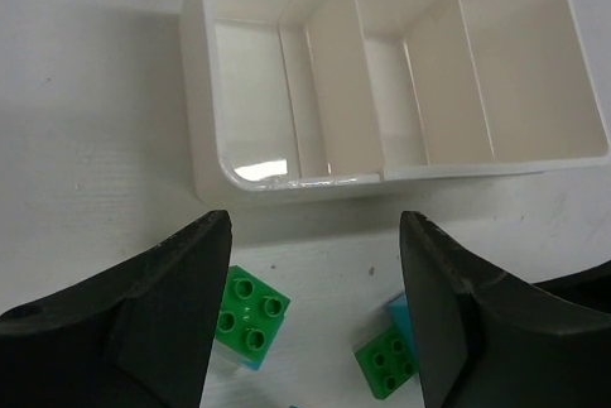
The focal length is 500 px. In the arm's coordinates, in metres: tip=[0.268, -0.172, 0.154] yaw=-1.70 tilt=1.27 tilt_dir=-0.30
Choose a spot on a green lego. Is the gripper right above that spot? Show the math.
Green lego: at (384, 359)
Spot straight below the gripper: (202, 275)
Error right in the image ~ 0.117 m
Error up in the image ~ -0.046 m
Image right, in the arm's axes = (cos(yaw), sin(yaw)) = (cos(-1.70), sin(-1.70)) = (-0.129, -0.992)
Image up, in the arm's axes = (-sin(yaw), cos(yaw)) = (0.992, -0.129)
Move = error right * image right + error up * image up = 0.117 * (-0.129, -0.992) + (-0.046) * (0.992, -0.129) = (-0.061, -0.110) m
New position = tip + move = (0.268, -0.172) + (-0.061, -0.110) = (0.207, -0.282) m
Length of the move = sqrt((-0.061)**2 + (-0.110)**2) = 0.126 m
Lined up (within 0.02 m)? 0.126 >= 0.02, so no
